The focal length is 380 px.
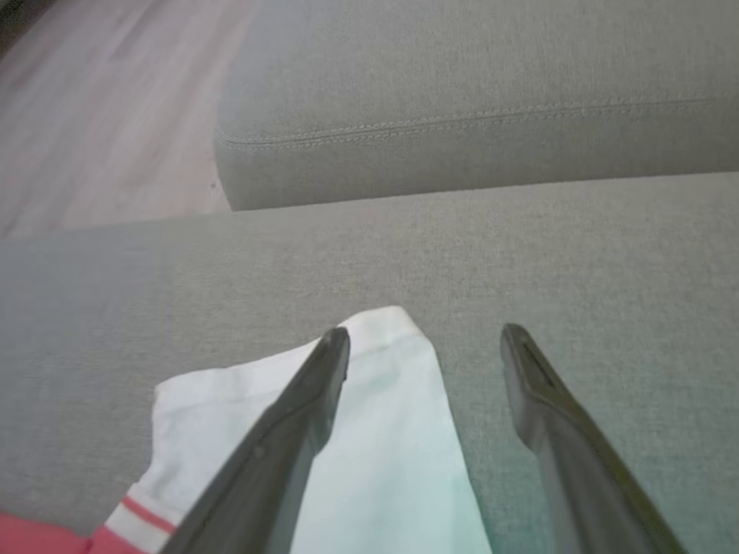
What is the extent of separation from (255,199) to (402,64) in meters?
0.19

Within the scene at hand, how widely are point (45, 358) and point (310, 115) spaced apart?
0.846 feet

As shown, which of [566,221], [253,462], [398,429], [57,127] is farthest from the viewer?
[57,127]

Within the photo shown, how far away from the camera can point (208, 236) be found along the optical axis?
0.26 m

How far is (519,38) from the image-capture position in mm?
301

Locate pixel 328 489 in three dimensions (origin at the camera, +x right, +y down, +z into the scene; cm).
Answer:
(-1.6, 8.1, 14.1)

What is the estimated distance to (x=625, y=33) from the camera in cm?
27.4

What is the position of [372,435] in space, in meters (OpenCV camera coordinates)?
(0.001, 0.063, 0.148)

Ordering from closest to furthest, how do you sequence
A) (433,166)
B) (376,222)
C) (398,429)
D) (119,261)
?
(398,429), (376,222), (119,261), (433,166)

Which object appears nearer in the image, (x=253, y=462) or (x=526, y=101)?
(x=253, y=462)

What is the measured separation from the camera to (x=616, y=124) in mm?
271

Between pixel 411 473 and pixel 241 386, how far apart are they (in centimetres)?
8.7

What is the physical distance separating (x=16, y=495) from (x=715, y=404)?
311 millimetres

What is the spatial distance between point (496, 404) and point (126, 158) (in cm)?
119.8

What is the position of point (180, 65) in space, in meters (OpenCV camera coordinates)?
(-0.565, -0.636, 1.257)

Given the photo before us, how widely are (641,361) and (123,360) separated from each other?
252 millimetres

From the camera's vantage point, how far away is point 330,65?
35.5cm

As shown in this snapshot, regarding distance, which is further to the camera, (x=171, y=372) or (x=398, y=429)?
(x=171, y=372)

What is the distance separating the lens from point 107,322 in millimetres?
236

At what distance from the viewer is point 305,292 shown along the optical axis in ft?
0.68

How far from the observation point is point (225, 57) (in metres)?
1.20

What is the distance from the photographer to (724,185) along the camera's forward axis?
0.18m

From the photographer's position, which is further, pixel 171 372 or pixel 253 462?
pixel 171 372
